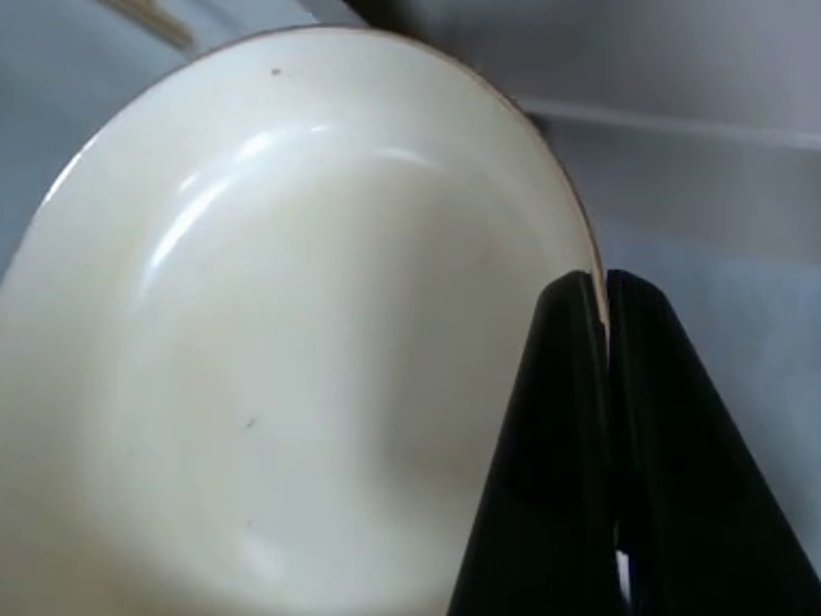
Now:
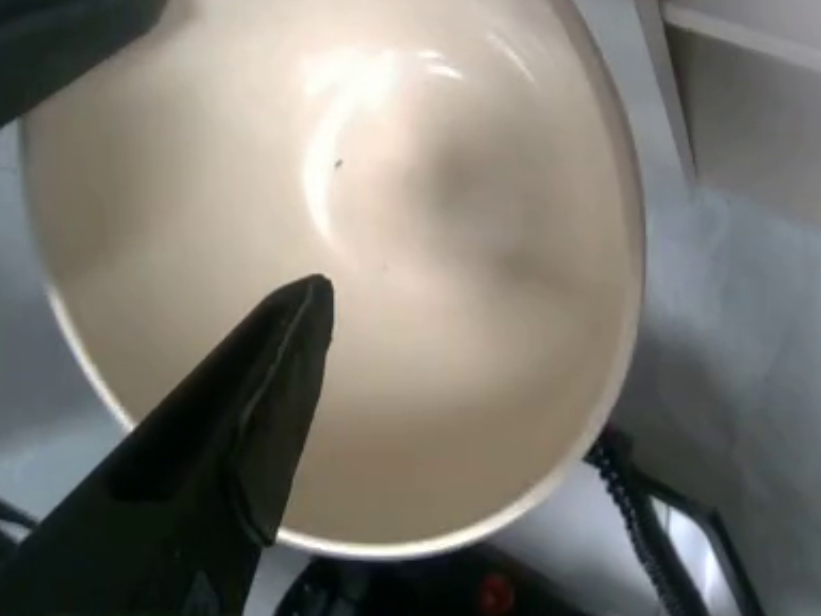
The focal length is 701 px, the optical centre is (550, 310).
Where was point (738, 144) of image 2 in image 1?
[589, 183]
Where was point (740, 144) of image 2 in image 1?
[591, 182]
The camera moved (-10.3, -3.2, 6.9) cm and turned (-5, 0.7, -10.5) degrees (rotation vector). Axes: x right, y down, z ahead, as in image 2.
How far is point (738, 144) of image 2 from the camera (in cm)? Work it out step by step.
Match in image 1: (589, 183)
Lens distortion: small
Corrected for the turn = (589, 183) rotated by (5, -0.7, 10.5) degrees = (610, 128)
Parallax in x = 610 - 738 = -128 px
Pixels from centre = 610 - 550 = 60 px
Depth = (focal length · move right - pixels from centre · move ahead) / parallax = (701 · (-10.3) - 60 · 6.9) / (-128) = (-7220.3 - 414) / (-128) = -7634.3 / (-128) = 59.6 cm
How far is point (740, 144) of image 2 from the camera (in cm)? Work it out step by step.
Match in image 1: (591, 182)
Lens distortion: small
Corrected for the turn = (591, 182) rotated by (5, -0.7, 10.5) degrees = (612, 127)
Parallax in x = 612 - 740 = -128 px
Pixels from centre = 612 - 550 = 62 px
Depth = (focal length · move right - pixels from centre · move ahead) / parallax = (701 · (-10.3) - 62 · 6.9) / (-128) = (-7220.3 - 427.8) / (-128) = -7648.1 / (-128) = 59.8 cm
